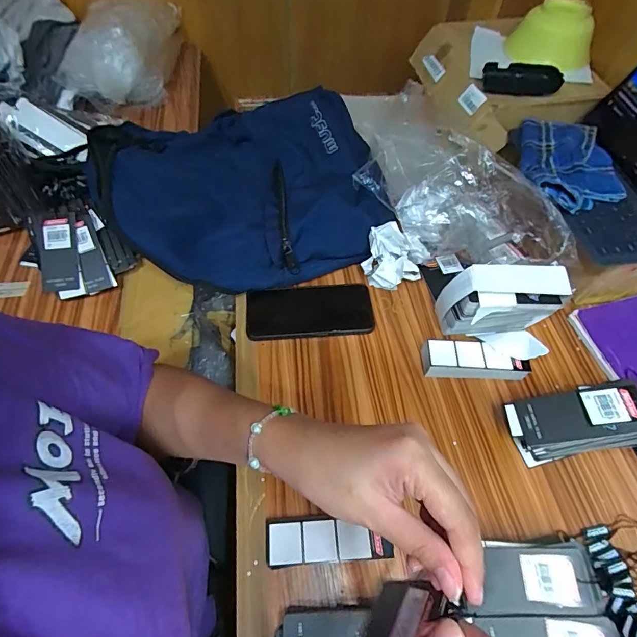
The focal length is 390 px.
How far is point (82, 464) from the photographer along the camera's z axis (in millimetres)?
232

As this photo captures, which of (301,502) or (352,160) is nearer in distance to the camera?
(301,502)

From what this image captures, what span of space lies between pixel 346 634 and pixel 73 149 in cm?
72.4

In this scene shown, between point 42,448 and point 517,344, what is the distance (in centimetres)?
46.6

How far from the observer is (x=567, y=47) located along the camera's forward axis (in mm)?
619

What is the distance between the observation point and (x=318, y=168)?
1.995 ft

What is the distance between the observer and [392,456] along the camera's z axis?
205mm

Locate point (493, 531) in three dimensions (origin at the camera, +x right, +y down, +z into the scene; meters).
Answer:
(0.179, 0.218, 0.406)

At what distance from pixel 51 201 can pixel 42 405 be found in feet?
1.532

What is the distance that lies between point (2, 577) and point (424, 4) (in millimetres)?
1317

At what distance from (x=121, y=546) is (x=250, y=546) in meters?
0.190

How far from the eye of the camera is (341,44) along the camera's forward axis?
3.437 ft

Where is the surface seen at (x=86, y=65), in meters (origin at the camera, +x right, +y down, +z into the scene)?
(-0.428, -0.467, 0.693)

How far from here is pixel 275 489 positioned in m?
0.421

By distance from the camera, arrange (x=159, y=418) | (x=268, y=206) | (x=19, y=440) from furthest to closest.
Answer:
(x=268, y=206)
(x=159, y=418)
(x=19, y=440)

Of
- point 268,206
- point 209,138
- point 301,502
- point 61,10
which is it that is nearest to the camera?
point 301,502

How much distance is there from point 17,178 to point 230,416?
1.804 ft

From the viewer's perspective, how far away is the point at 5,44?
60.4 cm

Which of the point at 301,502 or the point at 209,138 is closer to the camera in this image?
the point at 301,502

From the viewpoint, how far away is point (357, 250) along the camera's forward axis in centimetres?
56.7

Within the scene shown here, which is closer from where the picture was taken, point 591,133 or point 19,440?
point 19,440

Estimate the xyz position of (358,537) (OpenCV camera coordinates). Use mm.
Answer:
(39, 211, 378)

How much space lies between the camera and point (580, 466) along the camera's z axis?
0.444m
